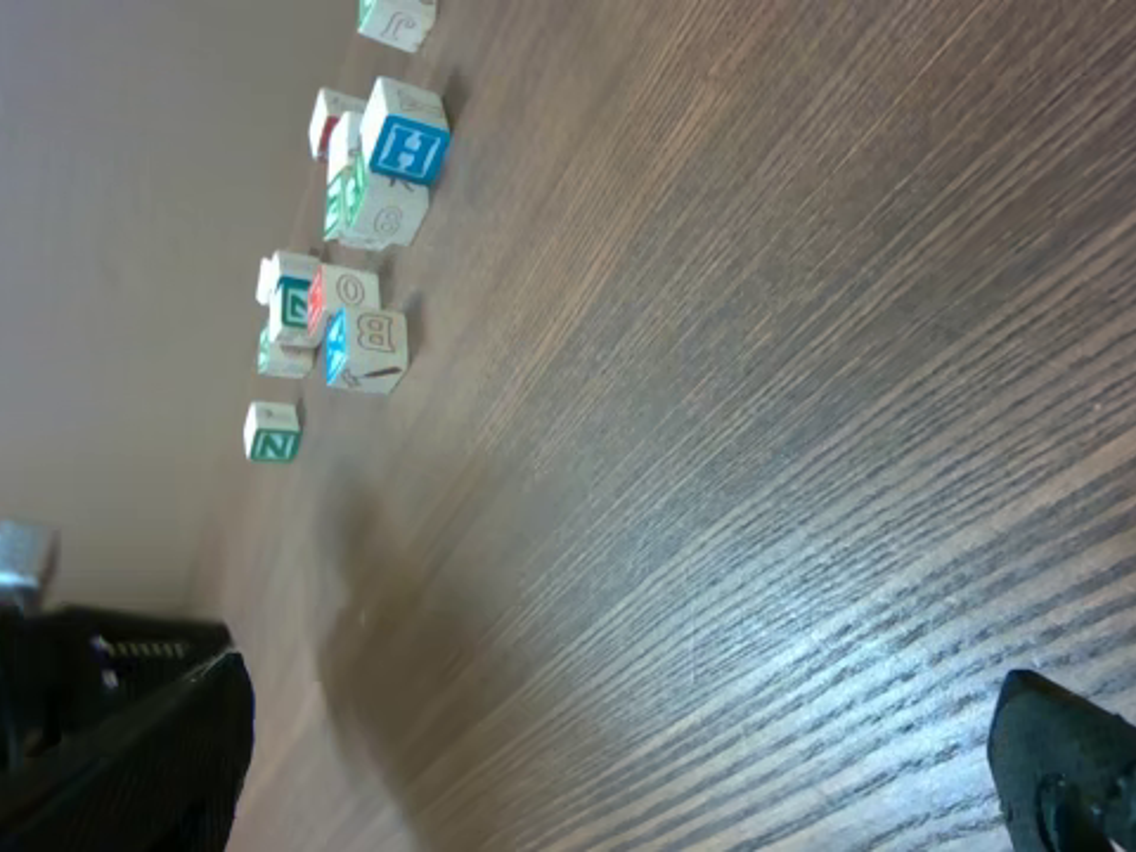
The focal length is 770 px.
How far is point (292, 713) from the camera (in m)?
0.48
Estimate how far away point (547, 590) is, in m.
0.24
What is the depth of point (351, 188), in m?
0.36
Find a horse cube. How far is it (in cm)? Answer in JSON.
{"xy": [363, 344], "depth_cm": 34.7}
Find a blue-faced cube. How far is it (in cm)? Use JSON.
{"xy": [405, 128], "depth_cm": 33.3}
